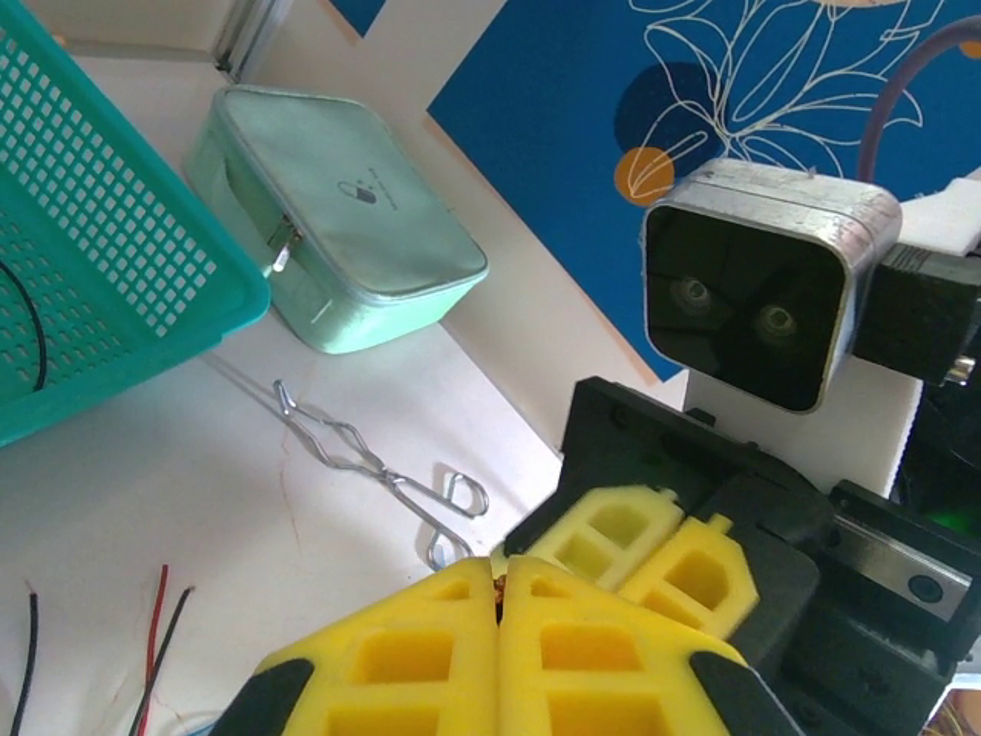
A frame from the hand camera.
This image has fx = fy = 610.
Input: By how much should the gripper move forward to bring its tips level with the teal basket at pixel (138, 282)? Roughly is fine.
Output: approx. 34 cm
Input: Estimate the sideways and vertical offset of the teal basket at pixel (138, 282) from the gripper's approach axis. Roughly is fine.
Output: 26 cm to the left / 6 cm down
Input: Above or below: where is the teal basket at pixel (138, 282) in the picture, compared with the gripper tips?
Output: above
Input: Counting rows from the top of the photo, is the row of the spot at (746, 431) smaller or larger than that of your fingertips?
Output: smaller
